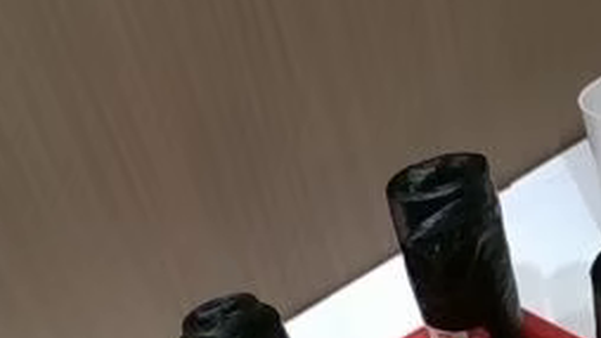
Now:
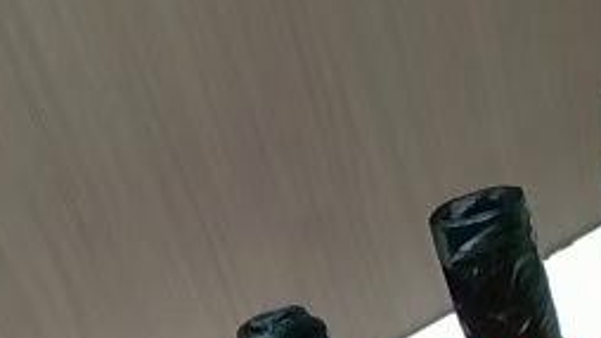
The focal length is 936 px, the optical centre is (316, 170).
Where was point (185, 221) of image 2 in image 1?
[109, 174]
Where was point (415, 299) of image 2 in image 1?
[350, 245]
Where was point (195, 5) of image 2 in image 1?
out of view
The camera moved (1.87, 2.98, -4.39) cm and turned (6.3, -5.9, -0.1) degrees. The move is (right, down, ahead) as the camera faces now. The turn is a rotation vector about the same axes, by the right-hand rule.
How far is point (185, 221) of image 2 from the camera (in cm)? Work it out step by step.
Same point in image 1: (109, 174)
Lens distortion: small
Without the rotation = (109, 174) rotated by (-6.3, 5.9, 0.1) degrees = (207, 276)
Parallax in y = 276 - 221 = 55 px
Pixels from centre = 276 - 170 = 106 px
Depth = (focal length · move down - pixels from centre · move ahead) / parallax = (936 · 2.98 - 106 · (-4.39)) / 55 = (2789.28 - (-465.34)) / 55 = 3254.62 / 55 = 59.2 cm
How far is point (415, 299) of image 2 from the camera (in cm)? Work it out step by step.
Same point in image 1: (350, 245)
Lens distortion: small
Without the rotation = (350, 245) rotated by (-6.3, 5.9, 0.1) degrees = (448, 351)
Parallax in y = 351 - 299 = 52 px
Pixels from centre = 351 - 170 = 181 px
Depth = (focal length · move down - pixels from centre · move ahead) / parallax = (936 · 2.98 - 181 · (-4.39)) / 52 = (2789.28 - (-794.59)) / 52 = 3583.87 / 52 = 68.9 cm
